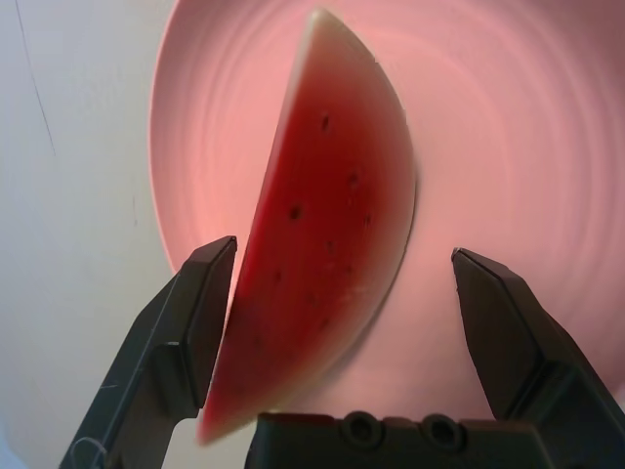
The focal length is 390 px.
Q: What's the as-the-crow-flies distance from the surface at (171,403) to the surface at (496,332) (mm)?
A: 80 mm
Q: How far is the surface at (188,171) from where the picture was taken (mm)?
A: 198 mm
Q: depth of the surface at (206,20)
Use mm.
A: 162 mm
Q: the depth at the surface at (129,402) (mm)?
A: 68 mm
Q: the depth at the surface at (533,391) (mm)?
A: 83 mm
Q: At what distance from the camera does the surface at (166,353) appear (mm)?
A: 78 mm
